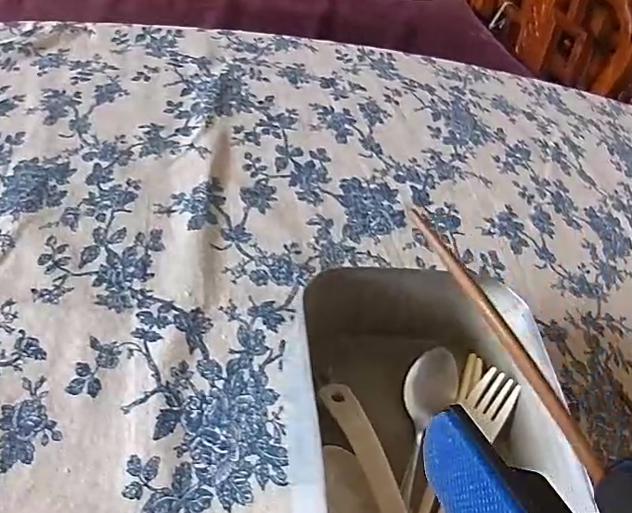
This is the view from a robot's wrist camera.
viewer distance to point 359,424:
24.4 cm.
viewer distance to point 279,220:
36.8 cm.
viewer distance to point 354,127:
47.7 cm.
